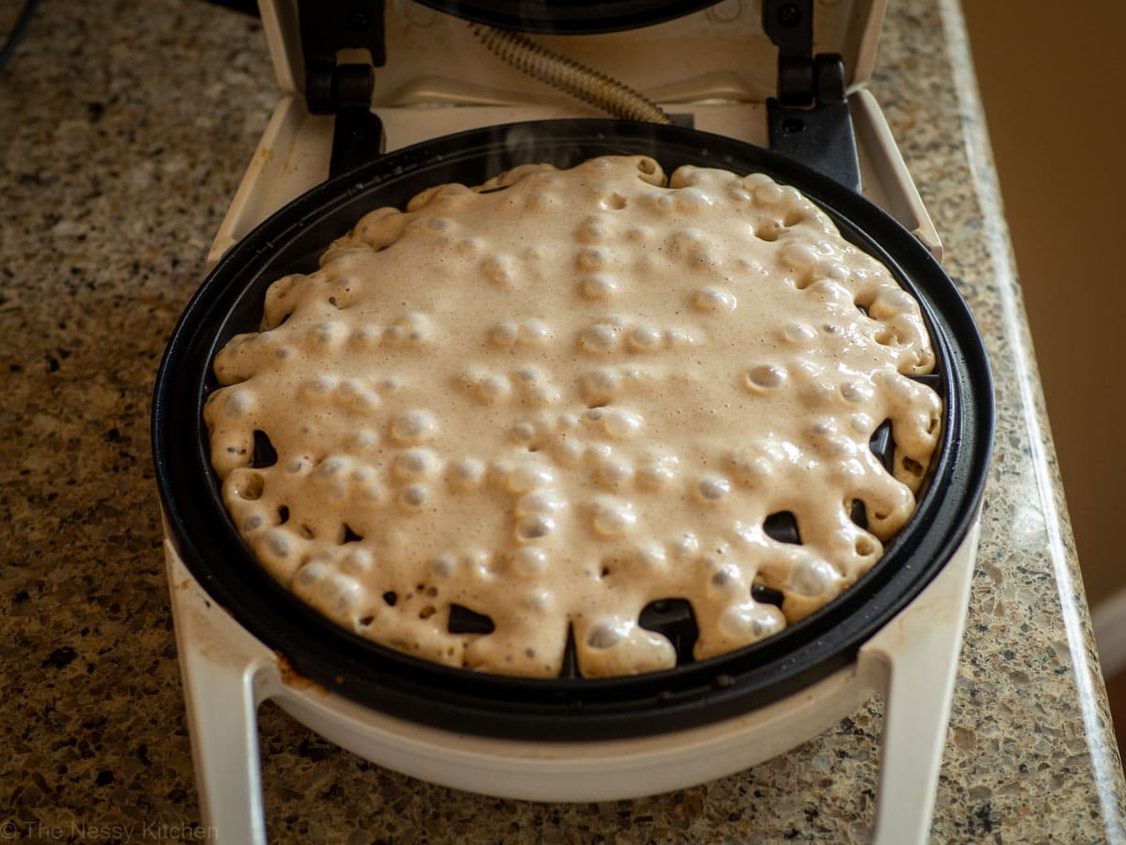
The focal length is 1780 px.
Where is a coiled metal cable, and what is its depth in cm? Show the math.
Location: (569, 75)
Endpoints: (469, 26), (668, 123)
Span in the image = √((668 - 469)² + (123 - 26)²) = 221 px
True span ≈ 6.0 cm
Distance from the camera = focal length × true span / span in the image = 1780 × 6.0 / 221 = 48.3 cm
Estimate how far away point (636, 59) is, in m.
0.49
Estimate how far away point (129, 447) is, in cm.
49.6
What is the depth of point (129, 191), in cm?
56.7
